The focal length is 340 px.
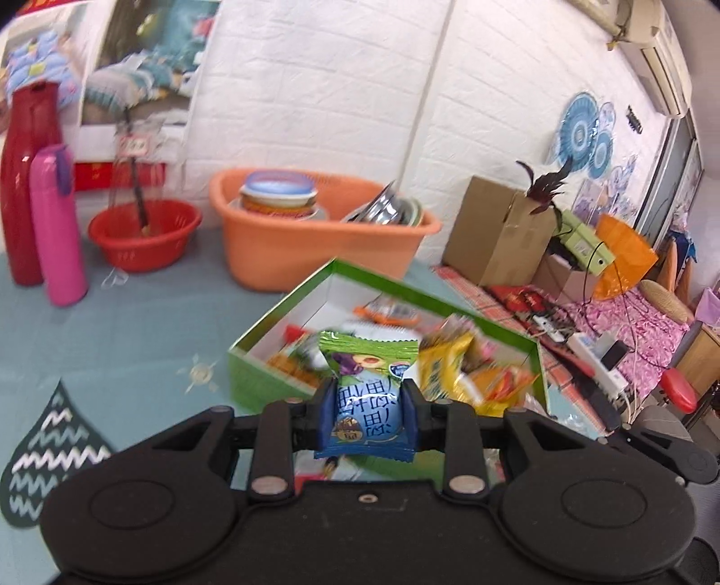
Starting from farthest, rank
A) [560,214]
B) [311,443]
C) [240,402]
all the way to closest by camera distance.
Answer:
[560,214], [240,402], [311,443]

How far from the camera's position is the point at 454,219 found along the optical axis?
0.830 m

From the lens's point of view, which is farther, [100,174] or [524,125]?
[524,125]

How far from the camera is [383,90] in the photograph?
0.543 m

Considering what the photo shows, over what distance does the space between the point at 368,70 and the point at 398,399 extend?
1.978 feet

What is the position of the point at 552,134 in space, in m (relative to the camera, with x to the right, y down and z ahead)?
(0.553, -0.525, 0.803)

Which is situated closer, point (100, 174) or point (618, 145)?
point (100, 174)

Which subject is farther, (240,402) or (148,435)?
(240,402)

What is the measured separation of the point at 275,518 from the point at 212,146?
1.882ft

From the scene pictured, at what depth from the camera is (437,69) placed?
1.792 feet

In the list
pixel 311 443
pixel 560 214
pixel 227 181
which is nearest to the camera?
pixel 311 443

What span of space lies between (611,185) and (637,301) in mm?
572

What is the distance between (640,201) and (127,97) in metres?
2.222

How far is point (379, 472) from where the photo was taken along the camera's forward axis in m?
0.250

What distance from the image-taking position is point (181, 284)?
1.305 feet

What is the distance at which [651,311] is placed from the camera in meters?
1.198

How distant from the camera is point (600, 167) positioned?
101.8cm

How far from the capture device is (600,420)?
1.602 ft

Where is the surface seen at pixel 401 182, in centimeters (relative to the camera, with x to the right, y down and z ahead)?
(7.0, -27.3, 68.7)

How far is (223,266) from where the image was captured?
0.456 m

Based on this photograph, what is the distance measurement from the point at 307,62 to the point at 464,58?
0.351m

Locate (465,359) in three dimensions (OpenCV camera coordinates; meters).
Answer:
(0.093, 0.049, 0.312)

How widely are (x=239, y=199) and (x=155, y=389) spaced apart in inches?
11.80
